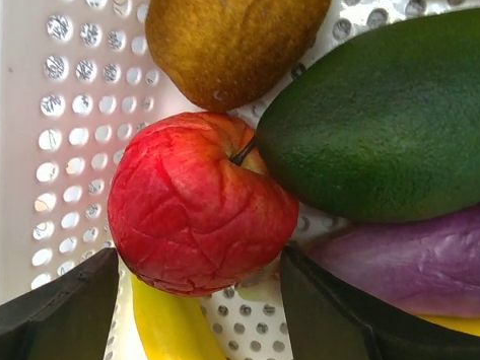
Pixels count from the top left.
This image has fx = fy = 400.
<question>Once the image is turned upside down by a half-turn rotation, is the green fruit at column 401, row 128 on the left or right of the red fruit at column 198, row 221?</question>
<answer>left</answer>
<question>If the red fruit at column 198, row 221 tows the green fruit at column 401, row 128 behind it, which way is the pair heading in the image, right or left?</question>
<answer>left</answer>
